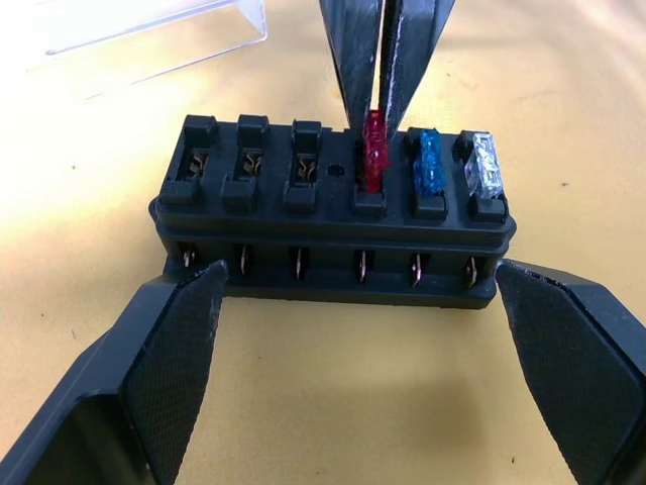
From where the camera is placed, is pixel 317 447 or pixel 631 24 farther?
pixel 631 24

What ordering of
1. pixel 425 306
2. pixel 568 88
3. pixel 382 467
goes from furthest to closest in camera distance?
pixel 568 88 > pixel 425 306 > pixel 382 467

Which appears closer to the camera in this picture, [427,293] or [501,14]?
[427,293]

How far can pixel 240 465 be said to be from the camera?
0.305ft

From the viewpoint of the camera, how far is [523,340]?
0.284 feet

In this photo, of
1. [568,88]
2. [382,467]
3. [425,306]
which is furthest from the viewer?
[568,88]

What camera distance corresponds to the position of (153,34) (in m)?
0.185

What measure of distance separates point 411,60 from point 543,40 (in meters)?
0.146

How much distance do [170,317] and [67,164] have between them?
0.107 m

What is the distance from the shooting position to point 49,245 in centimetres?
12.3

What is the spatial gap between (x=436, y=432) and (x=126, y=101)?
16.3cm

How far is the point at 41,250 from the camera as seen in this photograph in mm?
122

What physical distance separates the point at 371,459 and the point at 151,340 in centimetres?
6.3

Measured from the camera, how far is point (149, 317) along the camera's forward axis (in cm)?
6.5

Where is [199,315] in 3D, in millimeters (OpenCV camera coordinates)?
(-25, 16, 80)

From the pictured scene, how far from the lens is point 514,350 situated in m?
0.110

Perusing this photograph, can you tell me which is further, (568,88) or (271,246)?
(568,88)

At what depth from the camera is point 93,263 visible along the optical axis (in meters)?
0.120

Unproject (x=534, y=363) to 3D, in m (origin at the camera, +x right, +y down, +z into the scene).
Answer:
(0.045, 0.026, 0.082)

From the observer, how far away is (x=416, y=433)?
9.7 cm

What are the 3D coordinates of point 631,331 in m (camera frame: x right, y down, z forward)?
(0.050, 0.015, 0.063)

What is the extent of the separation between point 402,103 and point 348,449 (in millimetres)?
86
